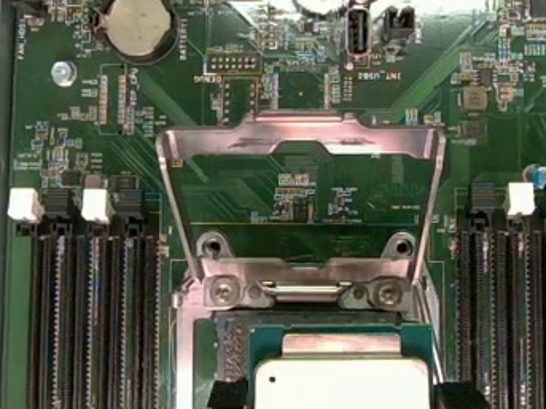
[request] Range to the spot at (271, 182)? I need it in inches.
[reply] It's about 7.4 in away.
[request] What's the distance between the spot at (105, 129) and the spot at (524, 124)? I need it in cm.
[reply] That's roughly 12.5 cm.
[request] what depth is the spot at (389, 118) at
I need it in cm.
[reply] I'd say 18.5 cm.
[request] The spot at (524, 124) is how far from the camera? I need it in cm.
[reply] Around 18.1 cm.
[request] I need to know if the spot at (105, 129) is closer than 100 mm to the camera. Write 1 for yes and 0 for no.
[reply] 0
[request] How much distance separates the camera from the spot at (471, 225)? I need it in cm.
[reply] I'd estimate 18.2 cm.
